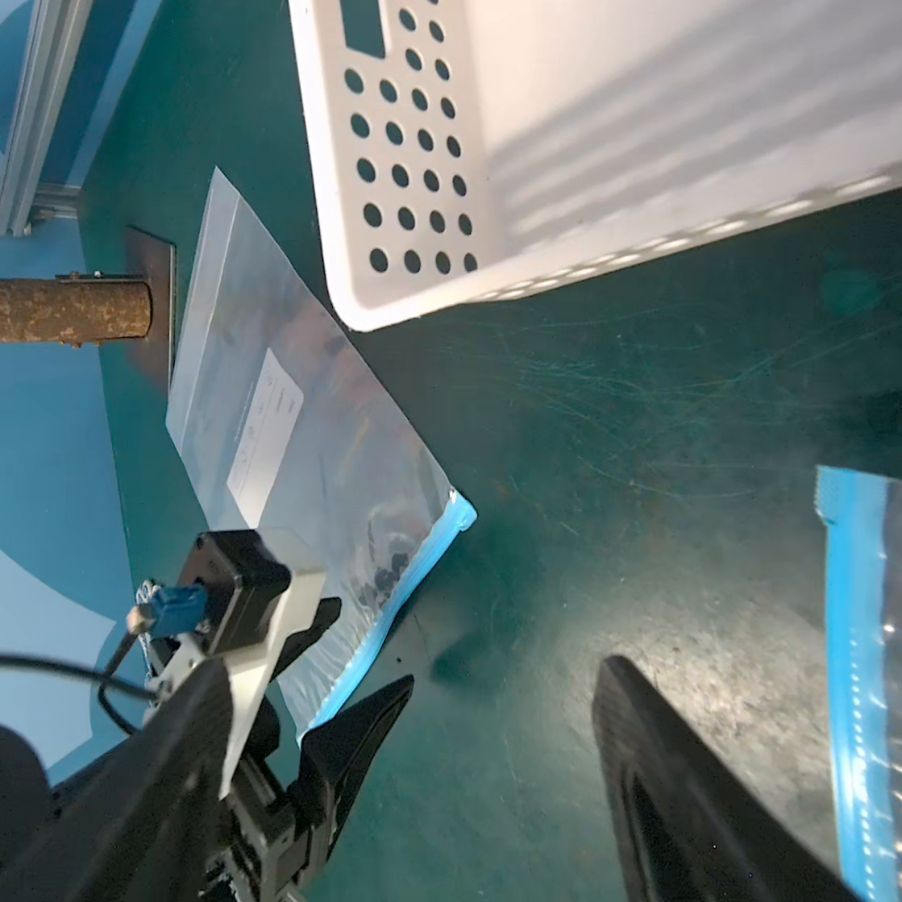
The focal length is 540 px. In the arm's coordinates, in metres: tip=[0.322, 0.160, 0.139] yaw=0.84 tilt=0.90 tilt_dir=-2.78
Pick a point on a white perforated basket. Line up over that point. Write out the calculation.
White perforated basket: pixel (618, 97)
Spot straight below the gripper: (696, 527)
Error right in the picture ≈ -0.030 m
Error up in the picture ≈ 0.135 m
Picture right, in the arm's axes = (cos(yaw), sin(yaw)) = (cos(0.84), sin(0.84)) = (0.667, 0.745)
Picture up, in the arm's axes = (-sin(yaw), cos(yaw)) = (-0.745, 0.667)
Move = error right · picture right + error up · picture up = -0.030 · (0.667, 0.745) + 0.135 · (-0.745, 0.667) = (-0.121, 0.068) m
New position = tip + move = (0.322, 0.160) + (-0.121, 0.068) = (0.201, 0.228) m
Distance to move = √((-0.121)² + 0.068²) = 0.139 m
Lined up before moving (within 0.02 m)? 0.139 ≥ 0.02, so no
